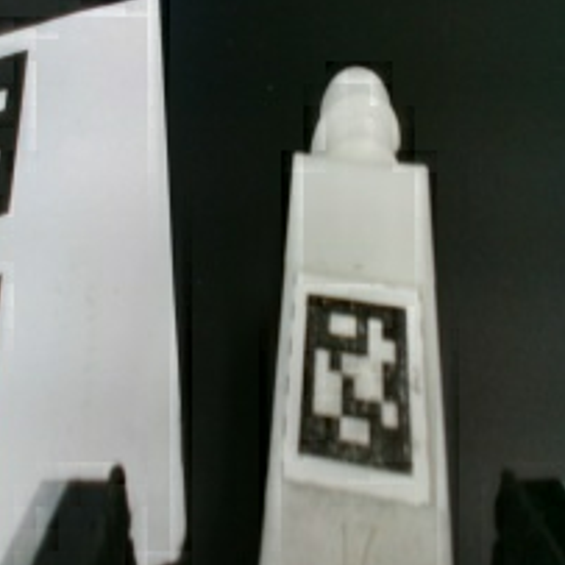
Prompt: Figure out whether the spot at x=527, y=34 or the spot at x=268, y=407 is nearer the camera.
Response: the spot at x=268, y=407

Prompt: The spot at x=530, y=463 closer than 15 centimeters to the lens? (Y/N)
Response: Y

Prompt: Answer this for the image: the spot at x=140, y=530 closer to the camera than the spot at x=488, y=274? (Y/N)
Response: Y

